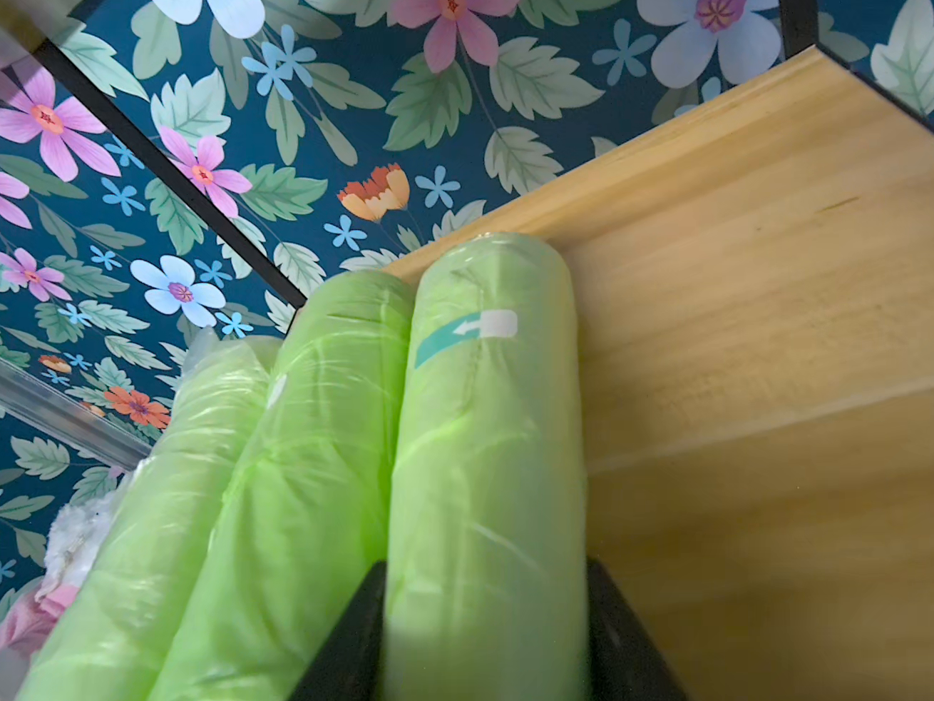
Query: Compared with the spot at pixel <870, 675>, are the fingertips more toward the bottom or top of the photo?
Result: Top.
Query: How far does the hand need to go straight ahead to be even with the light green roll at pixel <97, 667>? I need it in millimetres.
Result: Roughly 6 millimetres.
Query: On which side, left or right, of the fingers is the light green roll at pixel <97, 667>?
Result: Left.
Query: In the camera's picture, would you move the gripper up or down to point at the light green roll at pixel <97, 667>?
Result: Down.
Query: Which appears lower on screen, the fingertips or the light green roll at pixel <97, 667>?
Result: The light green roll at pixel <97, 667>.
